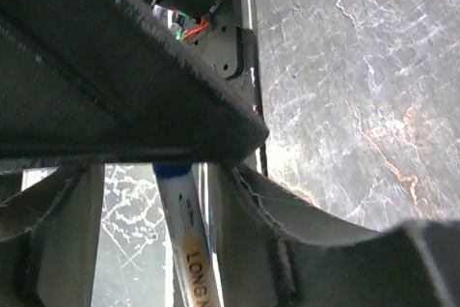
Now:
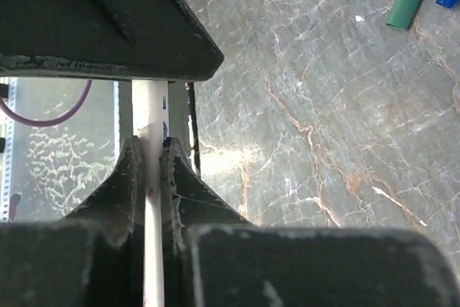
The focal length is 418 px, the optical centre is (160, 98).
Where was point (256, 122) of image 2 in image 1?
[341, 162]
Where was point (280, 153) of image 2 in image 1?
[372, 201]
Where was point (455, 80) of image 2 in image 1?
out of view
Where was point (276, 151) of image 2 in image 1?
[367, 198]
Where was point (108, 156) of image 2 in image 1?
hidden
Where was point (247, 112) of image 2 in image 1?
[330, 149]
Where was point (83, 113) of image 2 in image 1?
hidden
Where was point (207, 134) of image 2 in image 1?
[279, 167]
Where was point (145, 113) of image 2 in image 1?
moved
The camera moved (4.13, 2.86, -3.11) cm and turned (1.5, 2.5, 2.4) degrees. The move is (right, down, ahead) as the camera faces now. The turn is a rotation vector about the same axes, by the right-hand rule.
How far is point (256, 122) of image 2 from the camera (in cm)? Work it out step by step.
Same point in image 1: (341, 162)
Lens distortion: small
With the camera's turn undone = (341, 162) rotated by (-1.5, -2.5, -2.4) degrees = (323, 165)
Parallax in x = 323 − 256 = 67 px
Pixels from centre = 323 − 160 = 163 px
Depth = (focal length × move right − pixels from centre × move ahead) / parallax = (418 × 4.13 − 163 × (-3.11)) / 67 = (1726.34 − (-506.93)) / 67 = 2233.27 / 67 = 33.3 cm
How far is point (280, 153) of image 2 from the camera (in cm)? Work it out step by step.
Same point in image 1: (372, 201)
Lens distortion: small
With the camera's turn undone = (372, 201) rotated by (-1.5, -2.5, -2.4) degrees = (355, 202)
Parallax in x = 355 − 280 = 75 px
Pixels from centre = 355 − 160 = 195 px
Depth = (focal length × move right − pixels from centre × move ahead) / parallax = (418 × 4.13 − 195 × (-3.11)) / 75 = (1726.34 − (-606.45)) / 75 = 2332.79 / 75 = 31.1 cm
